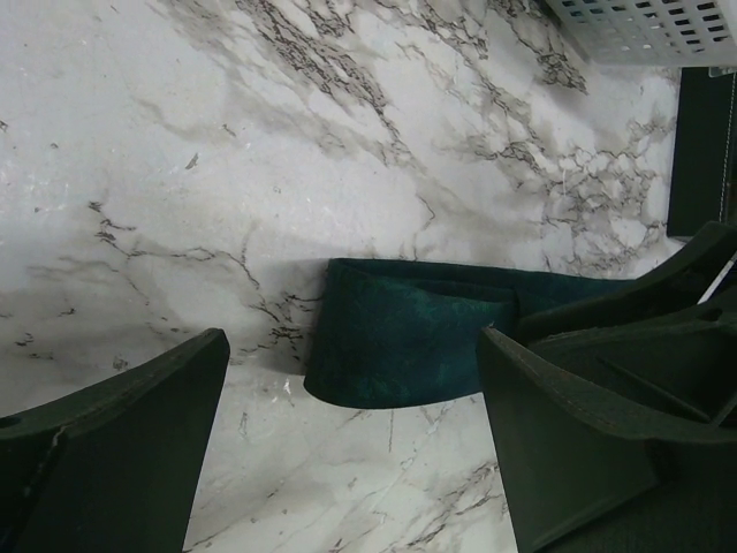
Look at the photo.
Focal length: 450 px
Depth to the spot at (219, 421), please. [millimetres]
178 mm
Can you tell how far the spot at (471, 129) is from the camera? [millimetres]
260 mm
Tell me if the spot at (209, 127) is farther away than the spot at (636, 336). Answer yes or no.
No
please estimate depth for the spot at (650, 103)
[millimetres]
414 mm
